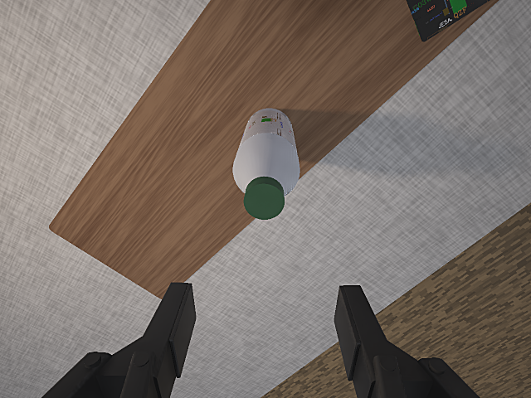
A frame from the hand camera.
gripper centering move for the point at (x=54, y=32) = Left 24.4 centimeters / up 11.4 centimeters
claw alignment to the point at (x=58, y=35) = Left 24.0 centimeters / up 11.1 centimeters
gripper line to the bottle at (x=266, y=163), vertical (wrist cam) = Up 1.6 centimeters
